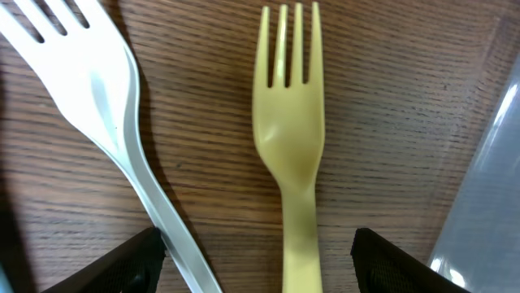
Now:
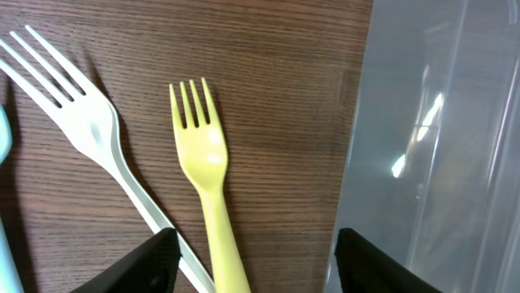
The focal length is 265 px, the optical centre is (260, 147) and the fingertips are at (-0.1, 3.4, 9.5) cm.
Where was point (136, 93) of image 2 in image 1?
[196, 22]
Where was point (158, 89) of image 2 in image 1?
[230, 18]
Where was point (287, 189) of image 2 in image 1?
[388, 184]
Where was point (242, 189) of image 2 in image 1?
[332, 182]
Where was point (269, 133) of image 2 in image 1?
[380, 104]
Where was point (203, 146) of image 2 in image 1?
[292, 119]
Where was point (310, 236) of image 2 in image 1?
[402, 245]
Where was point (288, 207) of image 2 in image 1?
[384, 209]
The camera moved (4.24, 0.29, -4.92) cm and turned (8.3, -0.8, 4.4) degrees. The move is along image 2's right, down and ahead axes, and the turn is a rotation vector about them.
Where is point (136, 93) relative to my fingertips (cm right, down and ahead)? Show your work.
Match in image 1: (196, 22)
Lens distortion: small
With the camera's turn undone = (196, 22) rotated by (-8.3, 0.8, -4.4) degrees = (196, 71)
Disparity in x = 196 - 136 = 60 px
Pixels from centre = 196 - 260 = -64 px
Depth = (focal length × move right - pixels from centre × move ahead) / disparity = (265 × 4.24 - (-64) × (-4.92)) / 60 = (1123.6 - 314.88) / 60 = 808.72 / 60 = 13.5 cm
Right of the camera = (x - centre x) × depth / focal length = (136 - 260) × 13.5 / 265 = -6.3 cm
Down from the camera = (y - centre y) × depth / focal length = (93 - 147) × 13.5 / 265 = -2.8 cm
Offset = (right, down, depth) - fingertips = (-6.3, -2.8, 13.5) - (-0.1, 3.4, 9.5) = (-6.2, -6.2, 4.0) cm
If I closed now, would that point be between the fingertips? no
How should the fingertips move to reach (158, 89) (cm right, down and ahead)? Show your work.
Match in image 1: (230, 18)
Lens distortion: small
With the camera's turn undone = (230, 18) rotated by (-8.3, 0.8, -4.4) degrees = (227, 65)
Disparity in x = 227 - 158 = 69 px
Pixels from centre = 227 - 260 = -33 px
Depth = (focal length × move right - pixels from centre × move ahead) / disparity = (265 × 4.24 - (-33) × (-4.92)) / 69 = (1123.6 - 162.36) / 69 = 961.24 / 69 = 13.9 cm
Right of the camera = (x - centre x) × depth / focal length = (158 - 260) × 13.9 / 265 = -5.4 cm
Down from the camera = (y - centre y) × depth / focal length = (89 - 147) × 13.9 / 265 = -3.0 cm
Offset = (right, down, depth) - fingertips = (-5.4, -3.0, 13.9) - (-0.1, 3.4, 9.5) = (-5.3, -6.4, 4.4) cm
If I closed now, would that point be between the fingertips? no
